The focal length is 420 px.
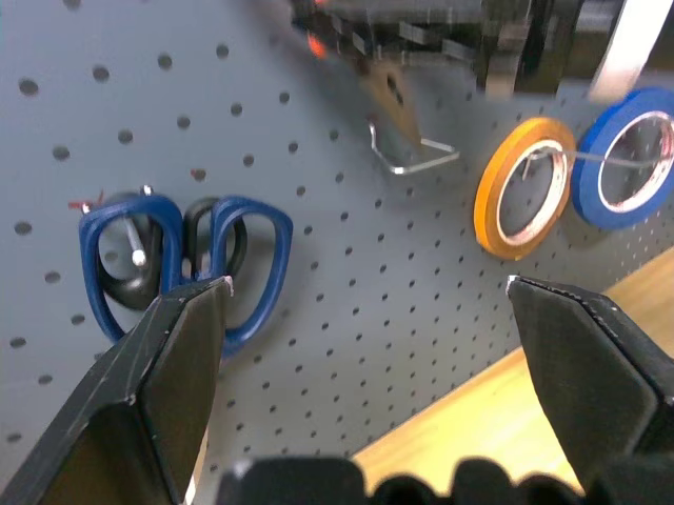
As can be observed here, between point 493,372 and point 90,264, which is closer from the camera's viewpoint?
point 90,264

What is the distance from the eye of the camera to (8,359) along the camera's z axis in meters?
0.19

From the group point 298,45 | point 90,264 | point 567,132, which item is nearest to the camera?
point 90,264

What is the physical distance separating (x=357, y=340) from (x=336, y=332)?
2.2 centimetres

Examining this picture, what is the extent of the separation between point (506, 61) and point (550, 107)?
0.20 m

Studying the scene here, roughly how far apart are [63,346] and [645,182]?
49.0 cm

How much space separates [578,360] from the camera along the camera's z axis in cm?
7.9

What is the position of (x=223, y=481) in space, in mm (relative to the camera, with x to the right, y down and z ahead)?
(-13, 26, 47)

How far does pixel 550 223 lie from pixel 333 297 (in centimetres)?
20.1

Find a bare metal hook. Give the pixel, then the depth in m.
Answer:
(401, 169), 0.249 m

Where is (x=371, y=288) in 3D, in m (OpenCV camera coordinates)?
(0.023, 0.023, 0.285)

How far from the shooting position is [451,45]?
0.12m

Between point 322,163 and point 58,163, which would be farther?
point 322,163

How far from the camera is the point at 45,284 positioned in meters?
0.18

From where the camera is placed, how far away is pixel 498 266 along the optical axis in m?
0.35

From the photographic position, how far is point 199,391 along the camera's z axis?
0.08 meters

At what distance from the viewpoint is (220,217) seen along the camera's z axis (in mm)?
166

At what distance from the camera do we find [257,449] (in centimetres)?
30.8
